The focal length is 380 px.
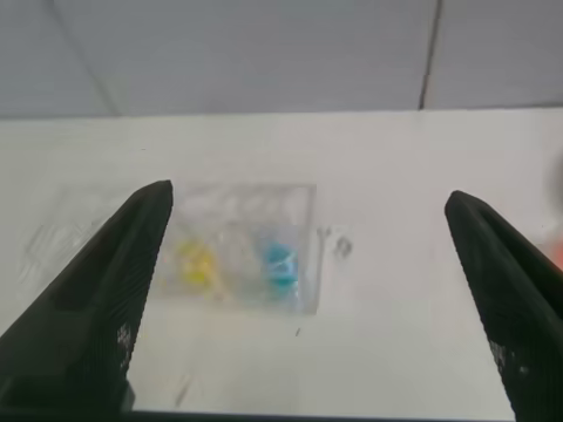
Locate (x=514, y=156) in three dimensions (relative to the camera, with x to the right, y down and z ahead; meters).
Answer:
(0.240, -0.056, 0.393)

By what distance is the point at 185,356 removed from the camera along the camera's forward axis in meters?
0.315

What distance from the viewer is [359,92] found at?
0.443 metres

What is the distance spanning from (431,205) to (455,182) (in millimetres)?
40

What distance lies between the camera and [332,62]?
1.366 feet

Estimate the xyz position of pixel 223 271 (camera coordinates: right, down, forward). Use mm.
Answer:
(-55, 57, 358)

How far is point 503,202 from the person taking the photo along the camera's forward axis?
1.193ft

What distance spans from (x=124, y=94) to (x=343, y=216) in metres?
0.325

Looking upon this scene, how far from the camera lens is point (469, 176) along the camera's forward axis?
15.24 inches

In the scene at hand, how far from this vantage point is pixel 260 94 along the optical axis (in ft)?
1.524

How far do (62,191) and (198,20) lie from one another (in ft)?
0.844

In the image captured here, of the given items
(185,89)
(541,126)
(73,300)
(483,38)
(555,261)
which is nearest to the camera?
(73,300)

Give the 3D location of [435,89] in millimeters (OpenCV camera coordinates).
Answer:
(172, -135, 426)

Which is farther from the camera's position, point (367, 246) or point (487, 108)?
point (487, 108)

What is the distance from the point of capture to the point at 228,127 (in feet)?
1.587

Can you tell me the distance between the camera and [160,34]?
415 mm

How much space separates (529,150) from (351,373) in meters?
0.294

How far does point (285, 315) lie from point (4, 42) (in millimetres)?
461

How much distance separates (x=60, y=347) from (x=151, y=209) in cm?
4.5

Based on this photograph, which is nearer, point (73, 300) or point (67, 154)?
point (73, 300)

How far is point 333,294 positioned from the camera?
0.333 metres

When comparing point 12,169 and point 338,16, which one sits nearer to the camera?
point 338,16

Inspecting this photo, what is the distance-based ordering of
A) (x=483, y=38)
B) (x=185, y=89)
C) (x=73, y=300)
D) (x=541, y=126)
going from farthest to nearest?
(x=185, y=89) → (x=541, y=126) → (x=483, y=38) → (x=73, y=300)
